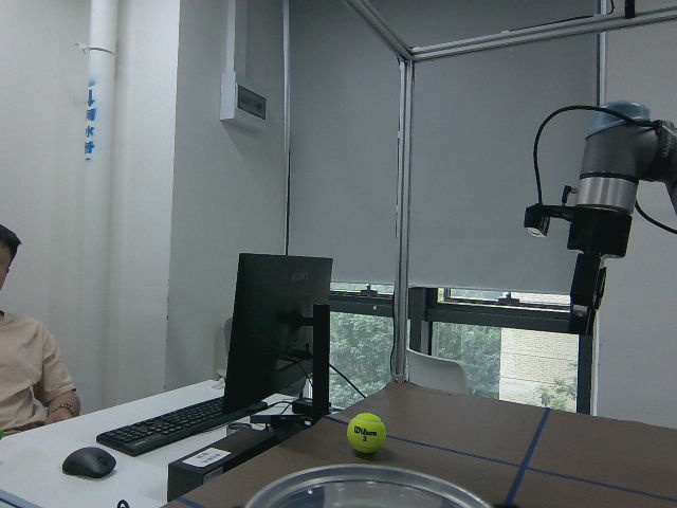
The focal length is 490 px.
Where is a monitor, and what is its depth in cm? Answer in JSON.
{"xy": [280, 309], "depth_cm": 110.8}
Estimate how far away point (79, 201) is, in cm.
241.1
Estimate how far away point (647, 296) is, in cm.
200.9
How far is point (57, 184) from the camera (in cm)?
235.0
